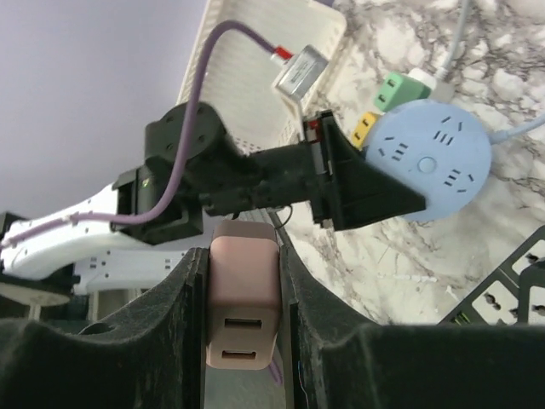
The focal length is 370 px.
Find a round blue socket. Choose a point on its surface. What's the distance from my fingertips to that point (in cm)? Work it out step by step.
Where the fingertips would meet: pixel (246, 253), depth ≈ 14.9 cm
Round blue socket: pixel (428, 148), depth ≈ 32.2 cm
Ahead = object depth − fingertip depth = 32.2 − 14.9 = 17.3 cm
Right of the fingertips ≈ 15.4 cm
Down from the fingertips ≈ -7.0 cm
Distance = √(ahead² + right² + down²) = √(17.3² + 15.4² + (-7.0)²) = 24.2 cm
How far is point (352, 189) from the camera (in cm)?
33.1
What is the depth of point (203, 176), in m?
0.309
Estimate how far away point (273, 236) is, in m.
0.134
